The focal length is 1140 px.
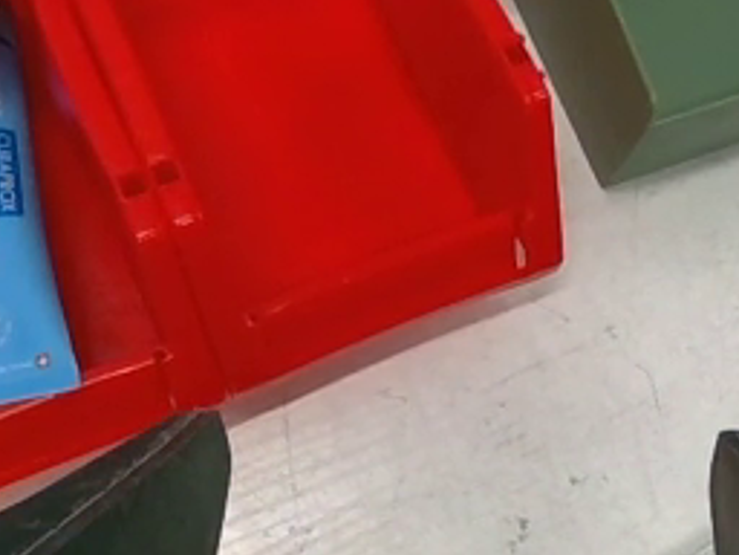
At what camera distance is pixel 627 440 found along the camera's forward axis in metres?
0.391

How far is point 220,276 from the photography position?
336 millimetres

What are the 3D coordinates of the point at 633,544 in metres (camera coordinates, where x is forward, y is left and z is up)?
(0.379, -0.091, -0.092)

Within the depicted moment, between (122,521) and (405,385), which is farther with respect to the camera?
(405,385)

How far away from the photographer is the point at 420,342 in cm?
39.8

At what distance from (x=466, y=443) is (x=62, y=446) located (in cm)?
13.0

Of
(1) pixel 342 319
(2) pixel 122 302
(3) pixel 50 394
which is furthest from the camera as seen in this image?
(2) pixel 122 302

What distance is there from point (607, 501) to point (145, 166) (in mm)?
188

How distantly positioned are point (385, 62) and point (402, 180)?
0.048 m

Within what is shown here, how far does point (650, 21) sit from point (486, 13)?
0.404ft

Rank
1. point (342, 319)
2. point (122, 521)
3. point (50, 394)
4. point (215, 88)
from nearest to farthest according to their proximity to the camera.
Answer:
point (122, 521)
point (50, 394)
point (342, 319)
point (215, 88)

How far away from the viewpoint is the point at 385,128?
1.383 feet

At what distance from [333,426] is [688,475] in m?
0.126

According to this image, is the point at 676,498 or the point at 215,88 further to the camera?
the point at 215,88

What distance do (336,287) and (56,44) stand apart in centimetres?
10.7

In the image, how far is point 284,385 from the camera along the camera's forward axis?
38.9 centimetres

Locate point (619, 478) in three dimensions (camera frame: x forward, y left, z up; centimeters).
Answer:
(38.6, -8.7, -7.0)

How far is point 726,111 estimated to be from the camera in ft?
1.263

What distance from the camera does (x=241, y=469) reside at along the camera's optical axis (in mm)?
379

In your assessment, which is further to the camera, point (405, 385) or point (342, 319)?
point (405, 385)

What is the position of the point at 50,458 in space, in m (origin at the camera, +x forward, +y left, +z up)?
(0.345, 0.093, -0.053)

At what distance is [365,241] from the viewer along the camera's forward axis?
40.6 centimetres

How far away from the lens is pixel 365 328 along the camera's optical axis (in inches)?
14.42
